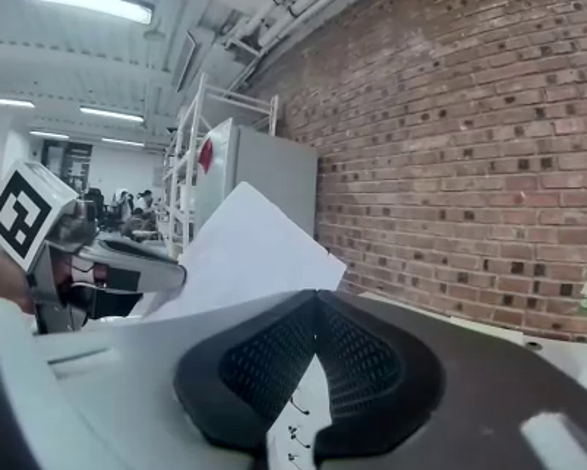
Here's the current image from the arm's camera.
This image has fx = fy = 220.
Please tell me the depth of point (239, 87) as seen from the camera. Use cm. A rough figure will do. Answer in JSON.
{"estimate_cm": 222}
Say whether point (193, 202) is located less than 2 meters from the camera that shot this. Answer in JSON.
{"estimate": true}
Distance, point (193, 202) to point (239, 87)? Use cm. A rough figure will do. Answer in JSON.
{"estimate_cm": 177}
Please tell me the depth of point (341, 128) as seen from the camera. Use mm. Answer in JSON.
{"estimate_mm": 1134}
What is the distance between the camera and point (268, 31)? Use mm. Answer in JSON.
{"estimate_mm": 1292}
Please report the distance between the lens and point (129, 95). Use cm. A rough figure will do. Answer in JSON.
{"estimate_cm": 313}
